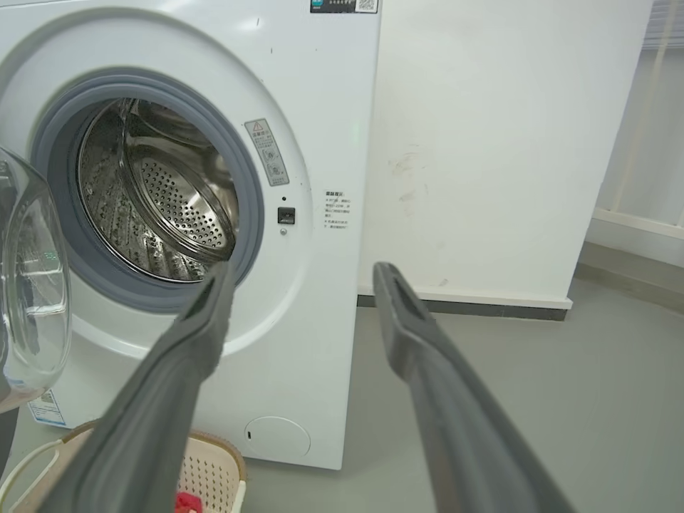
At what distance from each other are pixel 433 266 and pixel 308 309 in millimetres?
702

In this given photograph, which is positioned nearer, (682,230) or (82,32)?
(82,32)

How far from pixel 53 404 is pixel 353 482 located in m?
0.578

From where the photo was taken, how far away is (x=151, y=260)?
74.4 cm

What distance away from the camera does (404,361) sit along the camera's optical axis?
8.8cm

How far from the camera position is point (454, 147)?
0.975 metres

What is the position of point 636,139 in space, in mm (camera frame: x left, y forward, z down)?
(-1068, 1377, -428)

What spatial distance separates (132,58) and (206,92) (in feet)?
0.315

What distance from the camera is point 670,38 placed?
4.003 feet

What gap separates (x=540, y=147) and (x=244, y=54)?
87.5 centimetres

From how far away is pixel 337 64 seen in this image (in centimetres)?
36.7

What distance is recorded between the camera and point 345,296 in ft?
1.563

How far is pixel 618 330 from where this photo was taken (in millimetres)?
1163

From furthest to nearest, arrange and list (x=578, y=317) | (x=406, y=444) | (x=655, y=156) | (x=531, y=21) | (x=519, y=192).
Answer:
(x=655, y=156), (x=578, y=317), (x=519, y=192), (x=531, y=21), (x=406, y=444)

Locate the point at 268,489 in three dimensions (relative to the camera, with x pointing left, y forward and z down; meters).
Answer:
(0.130, 0.605, 0.409)

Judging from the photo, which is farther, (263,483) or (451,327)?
(451,327)

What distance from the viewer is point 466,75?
0.904 m

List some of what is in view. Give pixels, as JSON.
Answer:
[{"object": "grey rubber ring", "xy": [87, 255]}]
